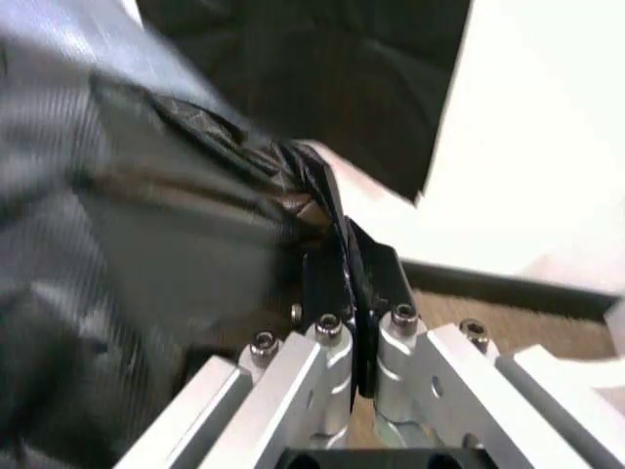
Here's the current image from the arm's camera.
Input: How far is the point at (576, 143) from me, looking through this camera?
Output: The camera is 0.347 meters from the point at (576, 143).
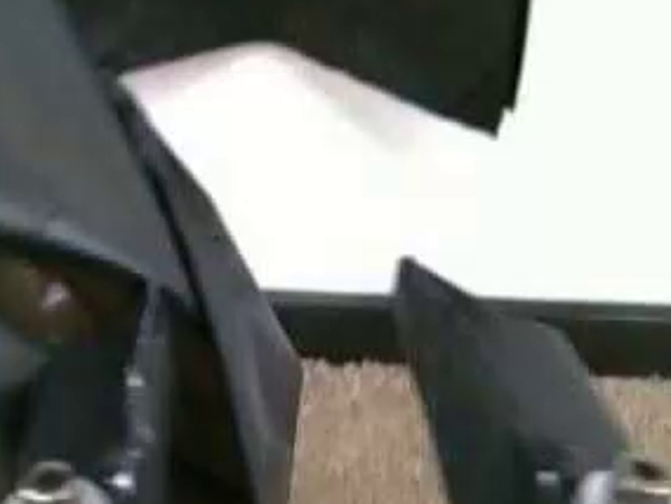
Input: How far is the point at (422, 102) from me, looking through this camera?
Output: The camera is 0.404 meters from the point at (422, 102).
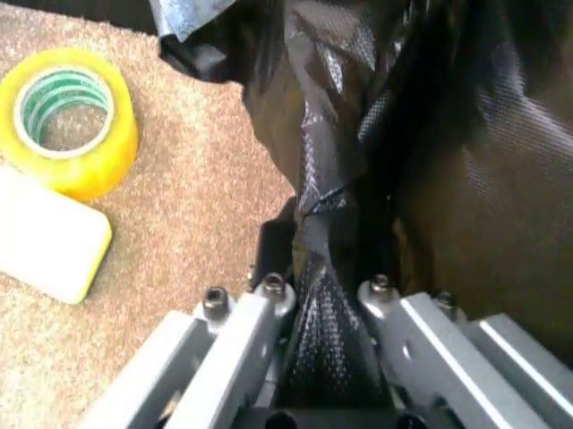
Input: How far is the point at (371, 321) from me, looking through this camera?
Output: The camera is 0.091 meters from the point at (371, 321).
